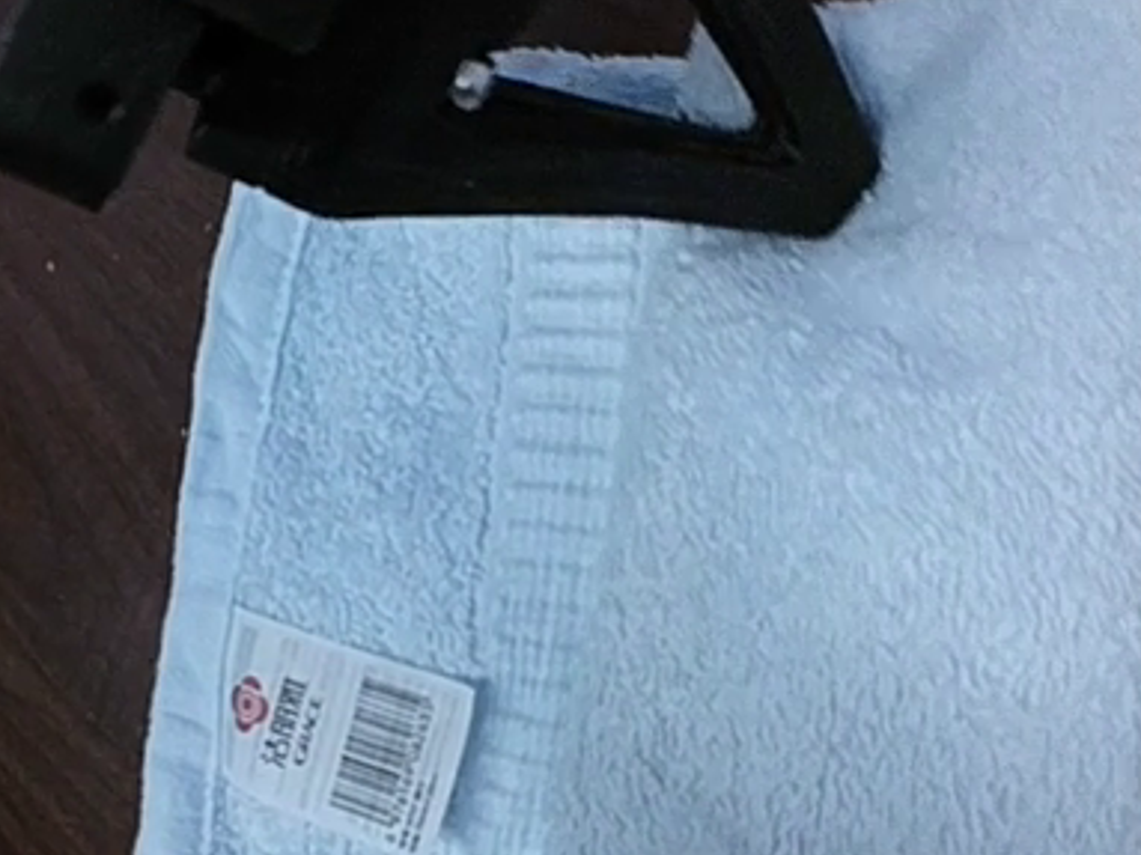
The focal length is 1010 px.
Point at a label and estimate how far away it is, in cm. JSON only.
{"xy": [341, 737], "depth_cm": 16.0}
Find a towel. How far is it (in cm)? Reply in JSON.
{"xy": [799, 552], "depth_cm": 12.1}
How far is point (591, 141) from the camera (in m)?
0.11
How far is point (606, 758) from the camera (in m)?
0.14
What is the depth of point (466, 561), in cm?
15.8
